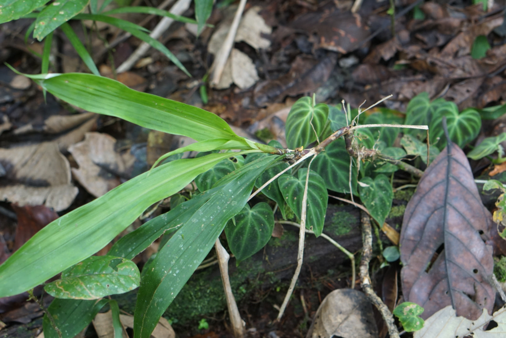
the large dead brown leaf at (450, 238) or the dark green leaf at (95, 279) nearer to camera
the dark green leaf
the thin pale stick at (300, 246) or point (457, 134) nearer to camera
the thin pale stick at (300, 246)
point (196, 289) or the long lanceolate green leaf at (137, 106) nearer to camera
the long lanceolate green leaf at (137, 106)
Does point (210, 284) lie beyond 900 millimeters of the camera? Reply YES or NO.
NO
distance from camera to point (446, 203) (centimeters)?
46.7 centimeters
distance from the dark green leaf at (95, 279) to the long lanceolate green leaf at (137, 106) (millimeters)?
155 millimeters
